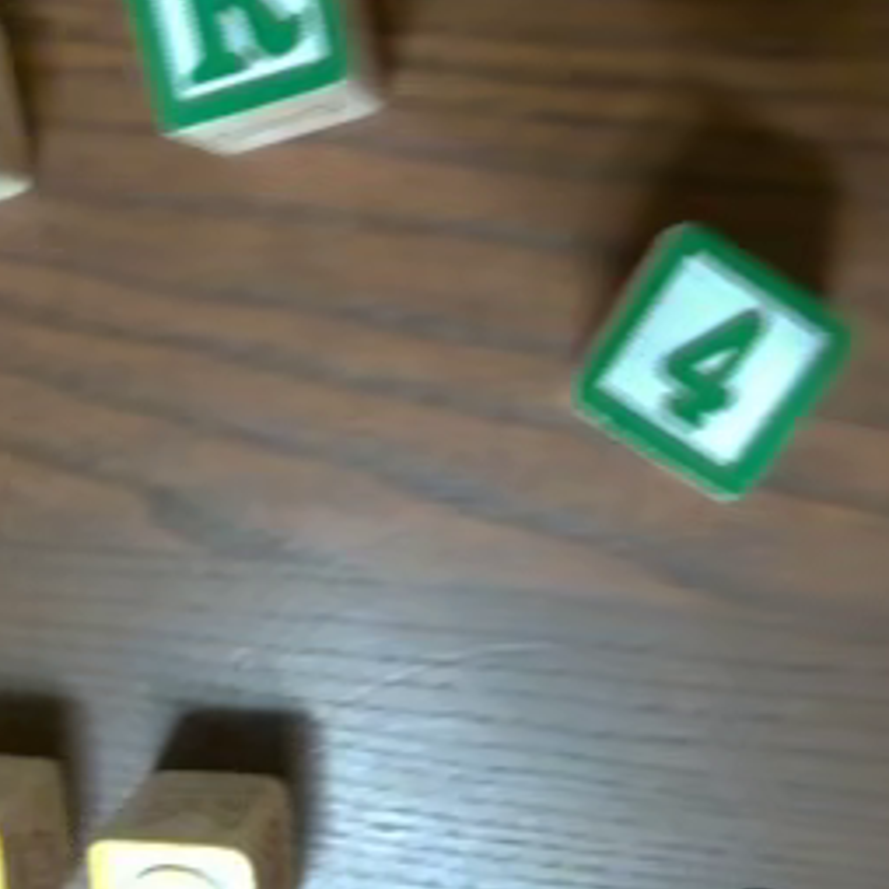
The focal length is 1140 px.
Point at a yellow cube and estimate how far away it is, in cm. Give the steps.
Location: (194, 848)
Edge pixels: (92, 883), (292, 883)
Span in the image = 292 − 92 = 200 px
Real span ≈ 3.8 cm
Depth = focal length × real span / span in the image = 1140 × 3.8 / 200 = 21.7 cm
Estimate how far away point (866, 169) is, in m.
0.178
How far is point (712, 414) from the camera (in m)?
0.164
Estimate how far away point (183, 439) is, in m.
0.213
